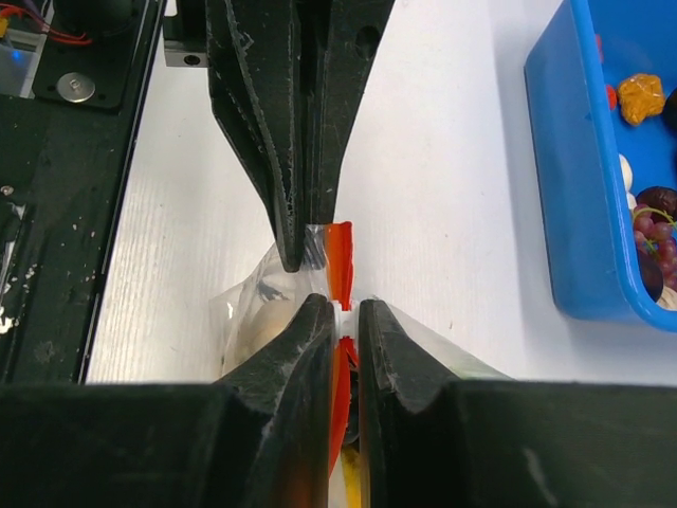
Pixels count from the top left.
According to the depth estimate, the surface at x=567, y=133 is 44.5 cm from the camera.
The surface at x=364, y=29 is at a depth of 13.3 cm.
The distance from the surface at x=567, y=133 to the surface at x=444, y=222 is 15.1 cm.
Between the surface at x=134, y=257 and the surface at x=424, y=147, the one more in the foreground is the surface at x=134, y=257.
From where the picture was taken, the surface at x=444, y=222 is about 45.9 cm away.
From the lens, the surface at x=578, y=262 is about 42.2 cm away.
